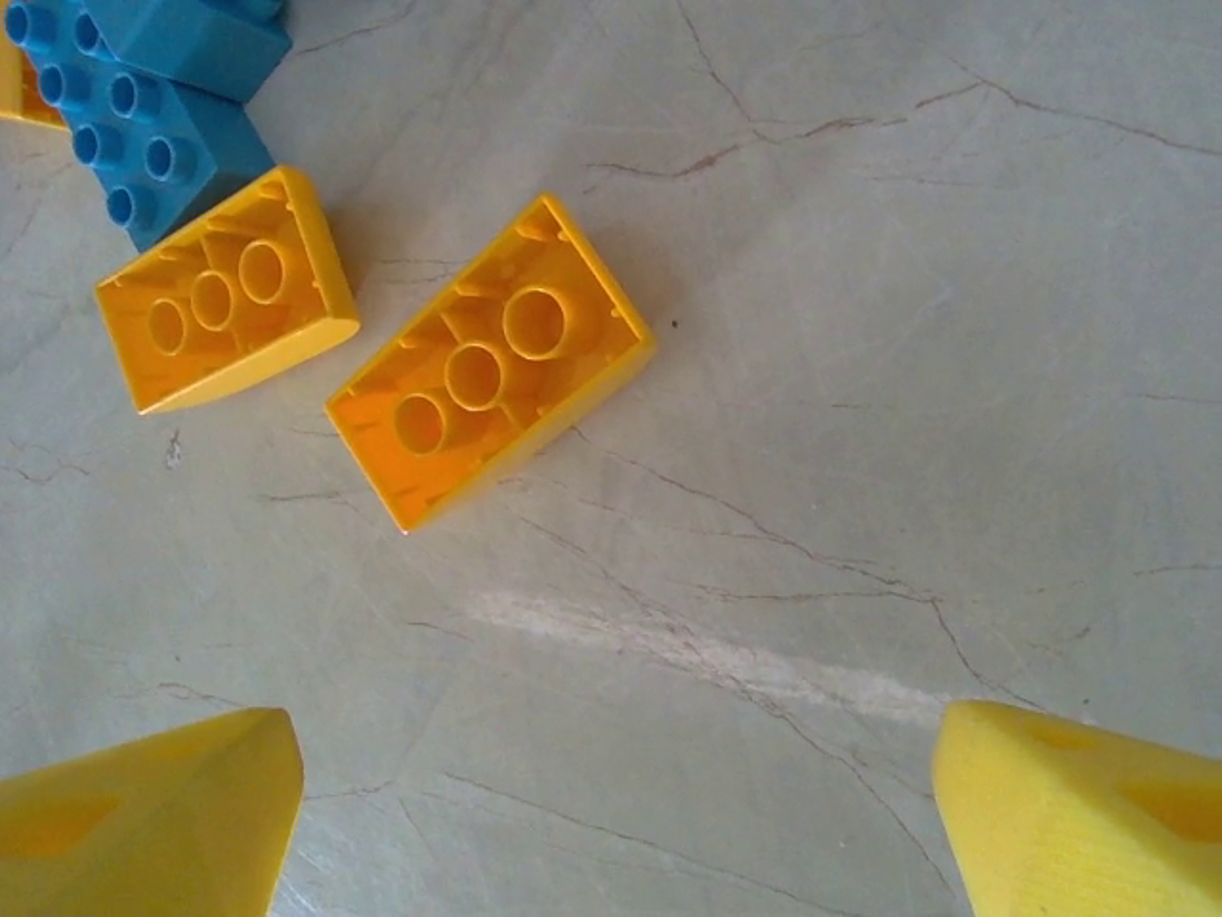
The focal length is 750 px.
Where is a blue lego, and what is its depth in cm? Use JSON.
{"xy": [214, 46], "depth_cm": 15.4}
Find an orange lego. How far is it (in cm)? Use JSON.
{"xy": [243, 295], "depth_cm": 15.8}
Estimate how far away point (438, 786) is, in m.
0.186
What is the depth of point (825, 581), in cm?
14.1
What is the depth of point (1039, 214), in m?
0.118
